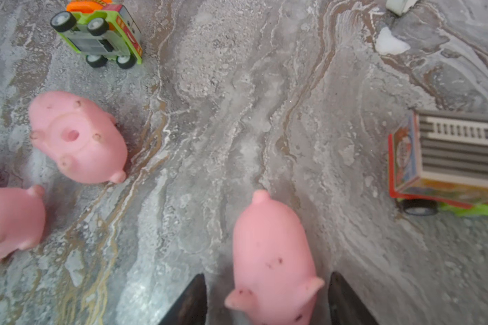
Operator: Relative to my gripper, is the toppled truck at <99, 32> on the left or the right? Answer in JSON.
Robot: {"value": "left"}
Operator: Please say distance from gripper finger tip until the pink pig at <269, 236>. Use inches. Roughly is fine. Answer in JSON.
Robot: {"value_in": 1}
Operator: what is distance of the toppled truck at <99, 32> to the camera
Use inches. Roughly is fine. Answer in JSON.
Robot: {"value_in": 5}
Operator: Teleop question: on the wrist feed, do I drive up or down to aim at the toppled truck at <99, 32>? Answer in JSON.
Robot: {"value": "up"}
